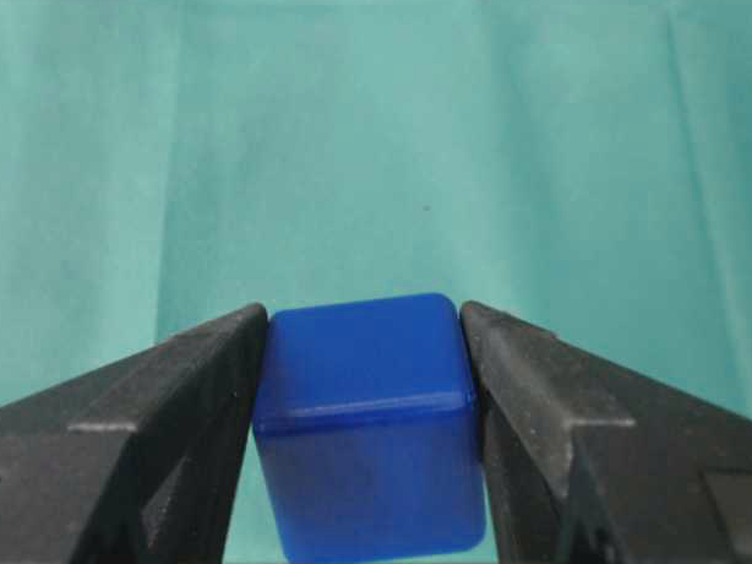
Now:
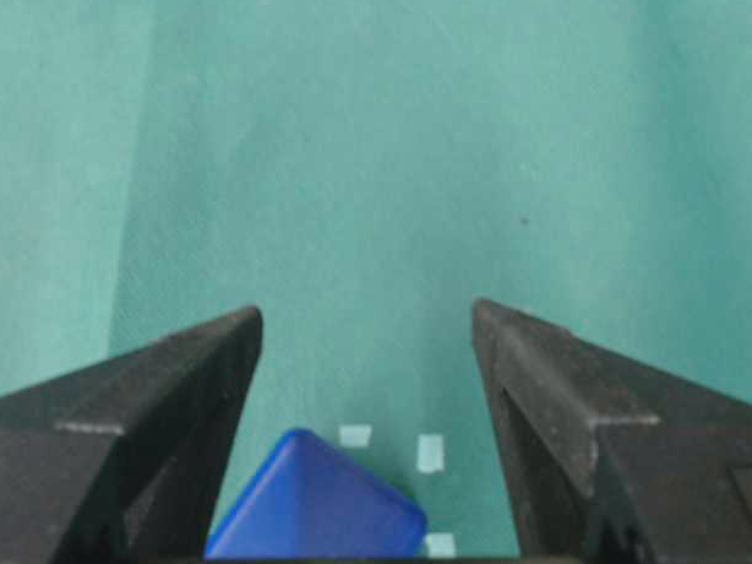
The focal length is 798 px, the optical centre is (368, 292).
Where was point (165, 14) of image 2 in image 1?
[183, 74]
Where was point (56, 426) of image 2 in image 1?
on the gripper
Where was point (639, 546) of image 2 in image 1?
on the gripper
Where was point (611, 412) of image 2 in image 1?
on the gripper
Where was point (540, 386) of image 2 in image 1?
on the gripper
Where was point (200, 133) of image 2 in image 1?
[212, 154]
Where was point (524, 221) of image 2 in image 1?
[428, 208]
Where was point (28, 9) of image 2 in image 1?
[86, 70]
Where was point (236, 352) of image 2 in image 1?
on the gripper
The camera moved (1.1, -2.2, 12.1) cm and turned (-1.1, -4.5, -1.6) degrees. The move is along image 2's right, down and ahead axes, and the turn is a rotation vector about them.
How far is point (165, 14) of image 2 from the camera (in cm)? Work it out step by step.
Match in image 1: (183, 74)
Lens distortion: small
Without the rotation = (183, 74) rotated by (1.1, 4.5, 1.6) degrees = (253, 57)
Shift in x = 253 - 165 = 88 px
Pixels from centre = 253 - 368 = -115 px
Depth = (focal length · move right - pixels from centre · move ahead) / shift = (798 · 1.1 - (-115) · 12.1) / 88 = (877.8 - (-1391.5)) / 88 = 2269.3 / 88 = 25.8 cm
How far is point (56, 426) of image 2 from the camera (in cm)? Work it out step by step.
Match in image 1: it moves with the camera, so can't triangulate
Estimated depth ≈ 8.8 cm
